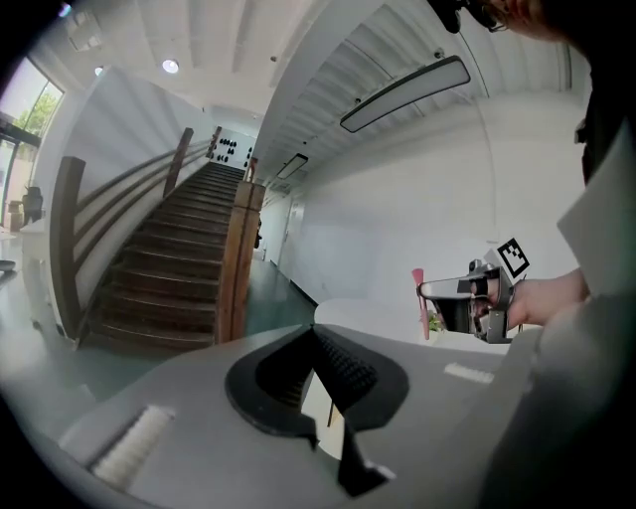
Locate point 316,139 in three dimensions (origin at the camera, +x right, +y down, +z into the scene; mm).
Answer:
(52, -1769, 2046)

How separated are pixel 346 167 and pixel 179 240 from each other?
2506 mm

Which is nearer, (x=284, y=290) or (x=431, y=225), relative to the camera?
(x=431, y=225)

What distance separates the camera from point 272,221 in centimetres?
547.7

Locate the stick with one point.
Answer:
[420,297]

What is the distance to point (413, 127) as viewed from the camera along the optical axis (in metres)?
1.18

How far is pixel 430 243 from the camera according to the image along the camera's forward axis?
1.04 meters

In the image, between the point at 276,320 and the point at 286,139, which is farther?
the point at 286,139

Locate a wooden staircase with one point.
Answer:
[189,259]

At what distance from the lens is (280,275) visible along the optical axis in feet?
12.31

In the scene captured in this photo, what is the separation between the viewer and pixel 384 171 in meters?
1.53

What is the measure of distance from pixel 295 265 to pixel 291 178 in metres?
2.13

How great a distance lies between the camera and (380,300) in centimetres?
138.3

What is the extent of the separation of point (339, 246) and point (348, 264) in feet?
1.06

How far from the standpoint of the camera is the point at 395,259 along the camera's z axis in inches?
51.83

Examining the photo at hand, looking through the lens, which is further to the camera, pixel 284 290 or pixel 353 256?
pixel 284 290

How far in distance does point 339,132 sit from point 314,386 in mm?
2688

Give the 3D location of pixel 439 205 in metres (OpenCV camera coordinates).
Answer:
(1.042, -0.384, 0.996)

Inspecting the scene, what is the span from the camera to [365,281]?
1584mm
